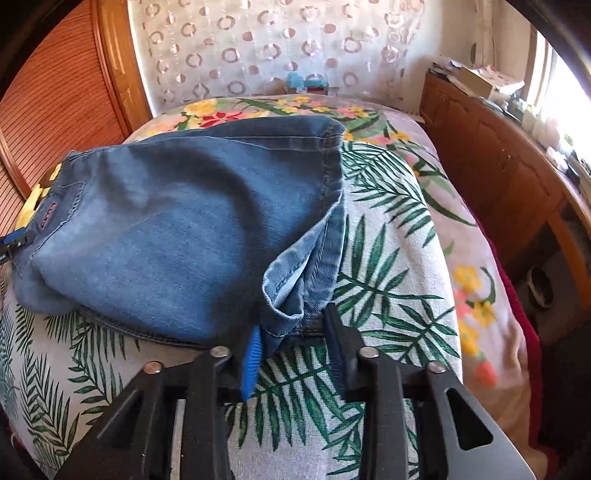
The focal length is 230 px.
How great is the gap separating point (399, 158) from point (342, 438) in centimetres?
26.0

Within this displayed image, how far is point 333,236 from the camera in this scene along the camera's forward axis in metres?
0.15

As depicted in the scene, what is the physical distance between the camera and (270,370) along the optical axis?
4.57 inches

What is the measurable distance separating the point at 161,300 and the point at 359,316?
11.8 centimetres

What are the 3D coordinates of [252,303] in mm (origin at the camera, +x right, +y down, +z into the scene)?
(-22, 28, 122)

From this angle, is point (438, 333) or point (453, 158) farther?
point (453, 158)

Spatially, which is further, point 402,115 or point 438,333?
point 402,115

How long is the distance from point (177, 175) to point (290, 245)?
0.13 meters

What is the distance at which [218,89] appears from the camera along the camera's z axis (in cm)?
152.5

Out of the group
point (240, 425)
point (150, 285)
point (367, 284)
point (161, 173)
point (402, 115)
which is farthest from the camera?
point (402, 115)

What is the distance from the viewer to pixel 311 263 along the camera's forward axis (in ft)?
0.45

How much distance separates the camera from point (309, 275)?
133 mm

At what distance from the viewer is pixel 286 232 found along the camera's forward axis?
144 mm

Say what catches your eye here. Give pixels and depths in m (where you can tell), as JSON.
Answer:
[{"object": "pants", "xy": [177, 236], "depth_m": 0.142}, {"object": "wooden cabinet", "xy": [510, 177]}]

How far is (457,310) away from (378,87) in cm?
174.1

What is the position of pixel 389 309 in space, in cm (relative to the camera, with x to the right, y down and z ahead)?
(5.9, 3.6, 13.2)

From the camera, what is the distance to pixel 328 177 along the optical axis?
0.17 metres

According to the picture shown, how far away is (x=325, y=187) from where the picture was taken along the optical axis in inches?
6.69
